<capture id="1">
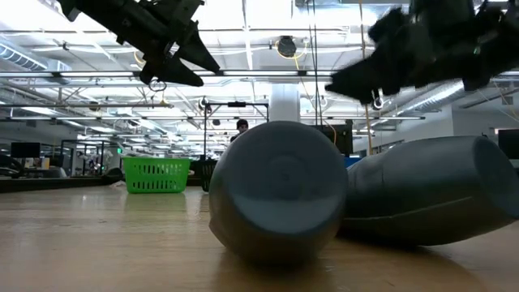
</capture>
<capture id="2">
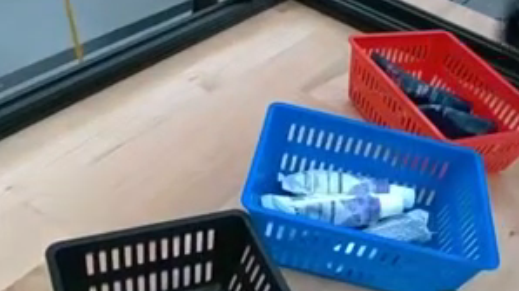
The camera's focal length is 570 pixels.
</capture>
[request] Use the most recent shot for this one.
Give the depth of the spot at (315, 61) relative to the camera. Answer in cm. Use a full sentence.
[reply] The spot at (315, 61) appears at a camera distance of 57.8cm.
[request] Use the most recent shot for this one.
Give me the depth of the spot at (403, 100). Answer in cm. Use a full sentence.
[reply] From where the picture was taken, the spot at (403, 100) is about 44.4cm away.
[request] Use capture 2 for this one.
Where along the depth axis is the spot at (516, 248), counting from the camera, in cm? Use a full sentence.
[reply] In camera coordinates, the spot at (516, 248) has a depth of 41.6cm.
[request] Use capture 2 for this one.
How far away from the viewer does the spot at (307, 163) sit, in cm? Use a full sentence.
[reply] The spot at (307, 163) has a depth from the camera of 42.5cm.
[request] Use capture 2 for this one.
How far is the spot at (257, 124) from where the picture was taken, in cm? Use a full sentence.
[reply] The image puts the spot at (257, 124) at a depth of 48.0cm.
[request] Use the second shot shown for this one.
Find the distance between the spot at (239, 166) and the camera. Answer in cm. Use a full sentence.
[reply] The depth of the spot at (239, 166) is 43.6cm.
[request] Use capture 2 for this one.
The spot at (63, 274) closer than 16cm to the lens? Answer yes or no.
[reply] No.
